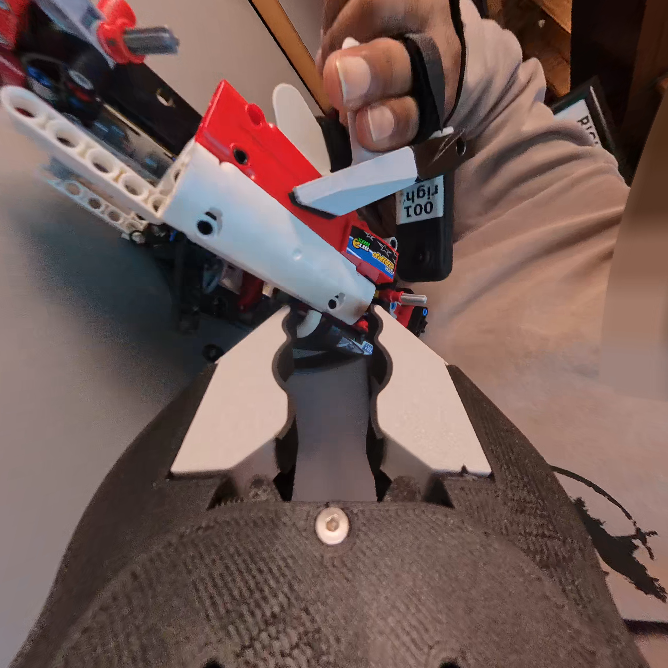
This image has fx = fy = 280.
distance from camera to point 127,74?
The depth is 8.8 centimetres.
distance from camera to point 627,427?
The depth is 21.6 centimetres.
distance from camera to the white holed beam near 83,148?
The depth is 7.6 centimetres.
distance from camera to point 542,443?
The depth is 24.2 centimetres.
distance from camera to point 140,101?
The depth is 9.2 centimetres.
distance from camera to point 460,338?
The depth is 30.4 centimetres.
